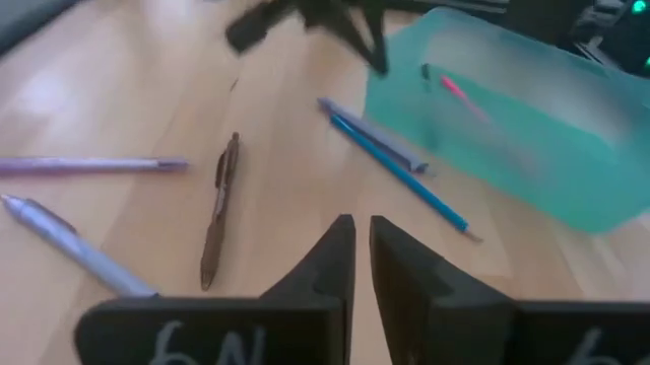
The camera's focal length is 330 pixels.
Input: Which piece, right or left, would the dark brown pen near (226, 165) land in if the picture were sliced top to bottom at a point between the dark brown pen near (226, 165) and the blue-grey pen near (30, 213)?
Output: Right.
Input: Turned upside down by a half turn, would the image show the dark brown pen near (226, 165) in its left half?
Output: No.
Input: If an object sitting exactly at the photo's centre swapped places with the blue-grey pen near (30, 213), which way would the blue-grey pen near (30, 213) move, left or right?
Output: Right.
